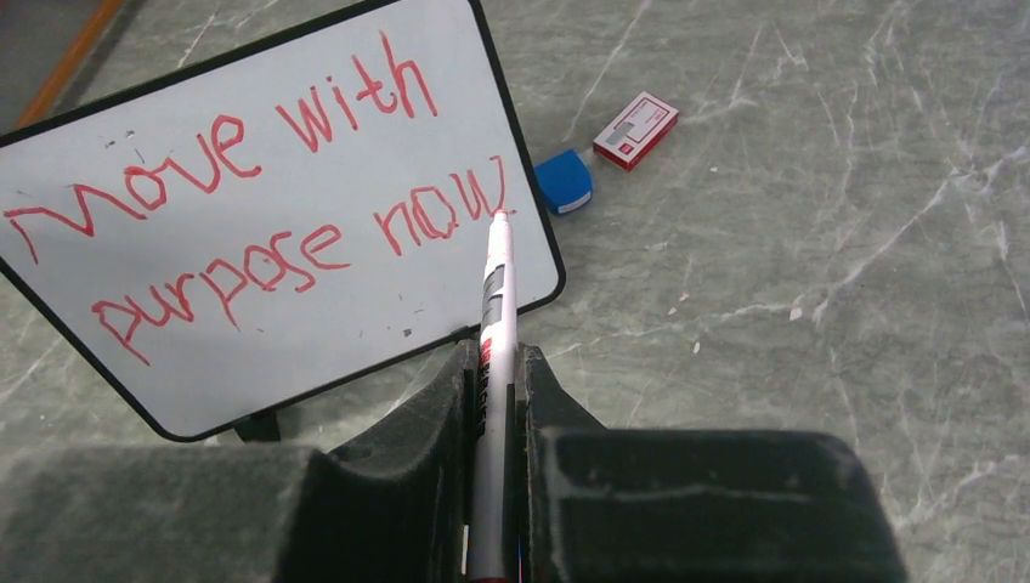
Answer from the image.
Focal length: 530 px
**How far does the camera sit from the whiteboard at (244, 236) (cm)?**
Roughly 31.0 cm.

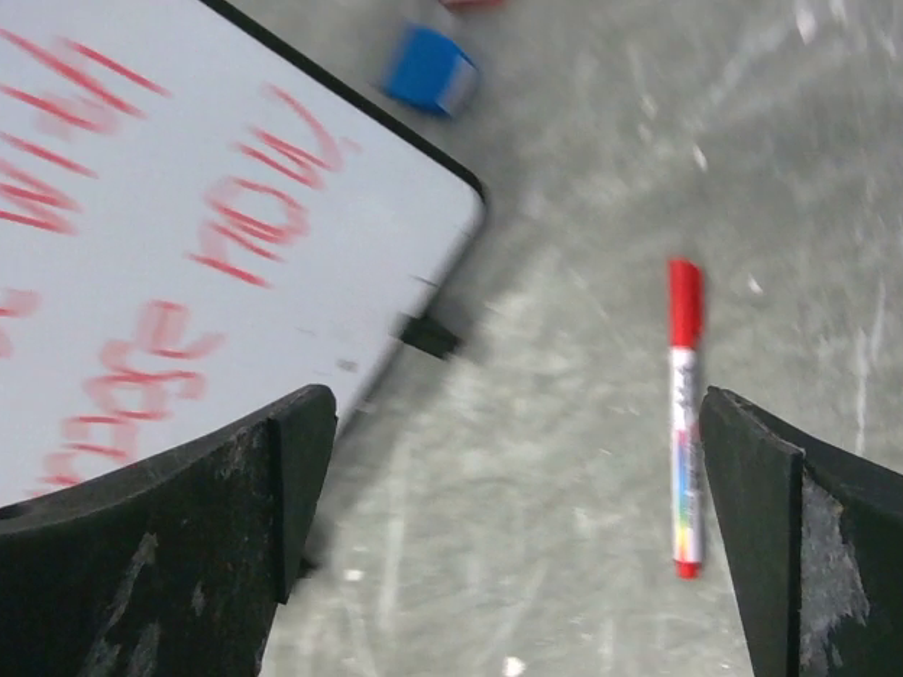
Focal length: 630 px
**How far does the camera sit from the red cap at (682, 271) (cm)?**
Roughly 28.9 cm.

